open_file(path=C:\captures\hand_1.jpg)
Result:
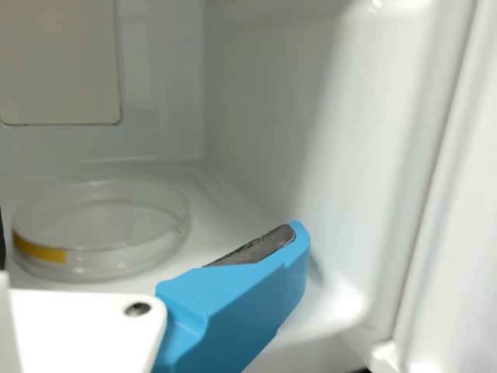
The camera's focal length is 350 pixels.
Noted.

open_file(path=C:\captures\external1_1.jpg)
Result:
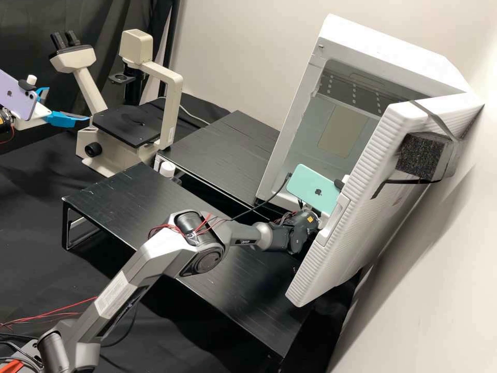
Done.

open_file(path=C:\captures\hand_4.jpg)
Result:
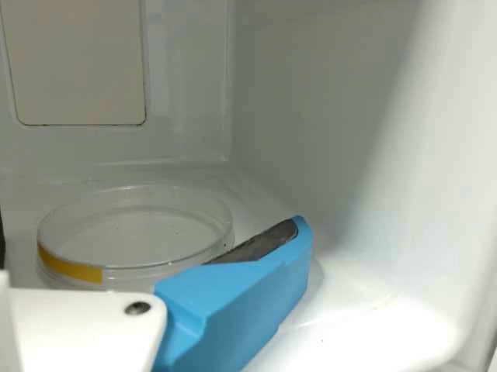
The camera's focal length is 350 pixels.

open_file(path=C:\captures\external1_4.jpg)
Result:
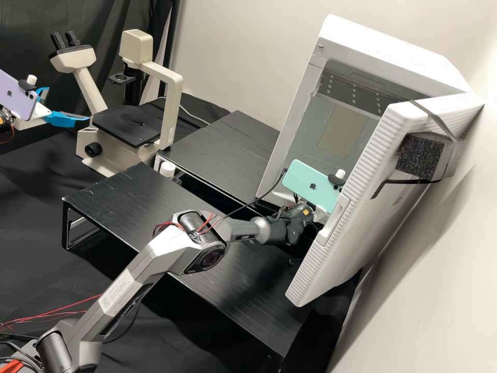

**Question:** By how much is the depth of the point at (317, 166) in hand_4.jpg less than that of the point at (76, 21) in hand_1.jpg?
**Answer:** 8.7 cm

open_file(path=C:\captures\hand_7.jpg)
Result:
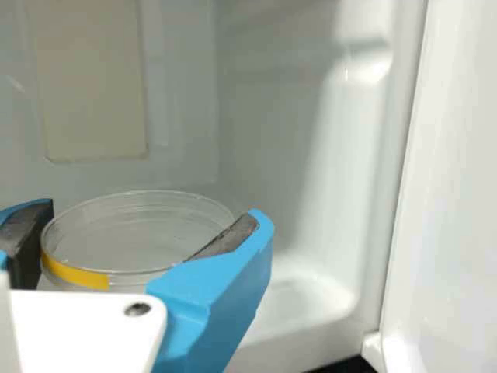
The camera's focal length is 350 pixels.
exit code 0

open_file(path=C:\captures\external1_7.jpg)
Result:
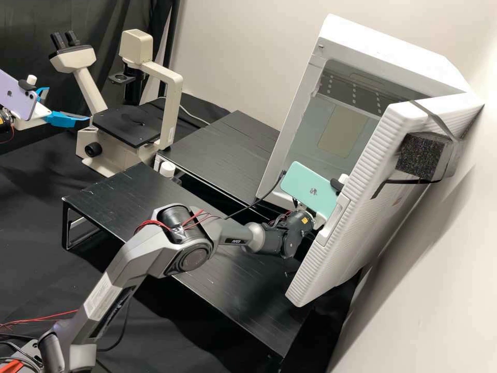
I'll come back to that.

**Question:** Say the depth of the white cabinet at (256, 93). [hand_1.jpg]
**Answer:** 25.4 cm

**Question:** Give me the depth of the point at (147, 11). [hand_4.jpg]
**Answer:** 29.2 cm

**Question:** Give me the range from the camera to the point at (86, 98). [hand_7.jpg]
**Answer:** 36.2 cm

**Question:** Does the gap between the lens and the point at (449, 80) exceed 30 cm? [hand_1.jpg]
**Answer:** no

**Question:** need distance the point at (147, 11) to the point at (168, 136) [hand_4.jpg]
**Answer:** 10.6 cm

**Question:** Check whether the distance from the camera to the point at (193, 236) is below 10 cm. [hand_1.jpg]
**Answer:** no

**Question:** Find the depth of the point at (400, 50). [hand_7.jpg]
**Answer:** 16.4 cm

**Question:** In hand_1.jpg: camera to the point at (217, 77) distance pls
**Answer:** 32.4 cm

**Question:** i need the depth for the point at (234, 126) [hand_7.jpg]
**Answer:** 36.4 cm

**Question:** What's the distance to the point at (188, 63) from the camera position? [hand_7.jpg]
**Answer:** 38.0 cm

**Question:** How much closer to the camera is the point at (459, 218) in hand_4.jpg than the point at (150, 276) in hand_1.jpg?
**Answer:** 5.0 cm

